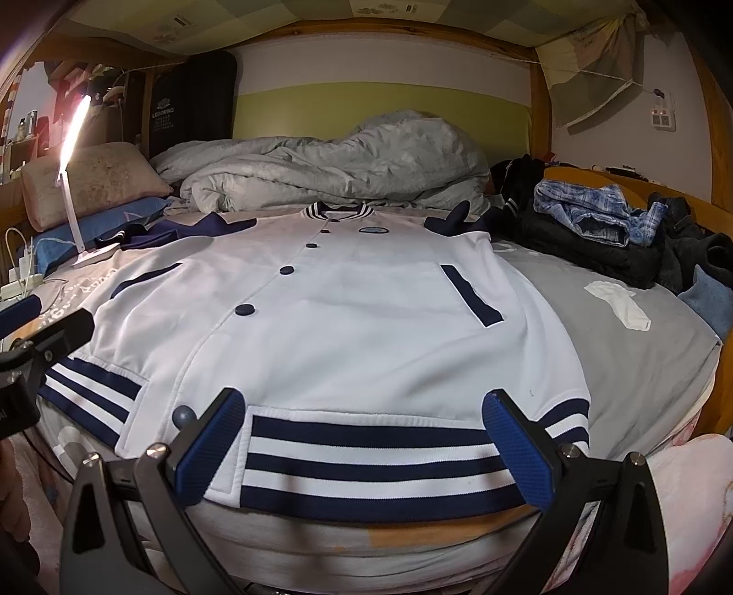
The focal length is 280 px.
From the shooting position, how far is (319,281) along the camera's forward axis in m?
0.300

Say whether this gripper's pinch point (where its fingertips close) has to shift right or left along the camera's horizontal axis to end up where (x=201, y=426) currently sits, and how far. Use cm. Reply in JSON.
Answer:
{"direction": "left", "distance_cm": 5.5}

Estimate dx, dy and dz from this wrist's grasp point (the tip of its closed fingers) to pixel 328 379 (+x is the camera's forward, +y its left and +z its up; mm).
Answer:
(43, 24, -8)

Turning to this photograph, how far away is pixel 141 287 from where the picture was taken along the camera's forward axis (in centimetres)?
27.3

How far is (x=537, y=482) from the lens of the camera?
0.061 meters

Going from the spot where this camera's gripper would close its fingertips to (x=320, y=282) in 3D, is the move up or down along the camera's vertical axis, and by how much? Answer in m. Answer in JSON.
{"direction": "up", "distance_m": 0.065}

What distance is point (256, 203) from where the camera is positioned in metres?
0.797

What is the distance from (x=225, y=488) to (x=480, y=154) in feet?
3.358

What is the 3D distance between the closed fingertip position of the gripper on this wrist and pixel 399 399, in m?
0.038

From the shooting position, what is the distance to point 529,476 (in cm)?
6.6

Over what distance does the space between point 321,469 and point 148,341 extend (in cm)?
18.0

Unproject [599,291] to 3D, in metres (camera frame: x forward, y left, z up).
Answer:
(0.273, -0.310, 0.023)

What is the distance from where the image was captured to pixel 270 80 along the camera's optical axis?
0.919 m

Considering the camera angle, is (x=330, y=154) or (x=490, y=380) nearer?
(x=490, y=380)

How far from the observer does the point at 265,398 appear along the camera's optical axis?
0.160 meters

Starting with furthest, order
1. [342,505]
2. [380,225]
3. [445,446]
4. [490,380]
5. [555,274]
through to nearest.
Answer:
1. [380,225]
2. [555,274]
3. [490,380]
4. [445,446]
5. [342,505]

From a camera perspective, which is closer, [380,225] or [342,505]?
[342,505]

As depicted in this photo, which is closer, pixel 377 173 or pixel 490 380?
pixel 490 380

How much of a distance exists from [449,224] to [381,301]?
0.352 m

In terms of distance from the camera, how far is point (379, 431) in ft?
0.486

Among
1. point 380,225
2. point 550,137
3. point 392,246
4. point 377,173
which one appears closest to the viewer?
point 392,246

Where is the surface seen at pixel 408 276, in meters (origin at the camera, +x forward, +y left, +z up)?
(0.311, -0.049, 0.037)

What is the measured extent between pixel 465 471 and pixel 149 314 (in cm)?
29.9

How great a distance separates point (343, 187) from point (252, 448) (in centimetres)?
79.6

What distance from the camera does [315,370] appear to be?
0.582 feet

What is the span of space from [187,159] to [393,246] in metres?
0.955

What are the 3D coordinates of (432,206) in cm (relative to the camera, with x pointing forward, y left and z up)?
(81.7, -21.1, 31.9)
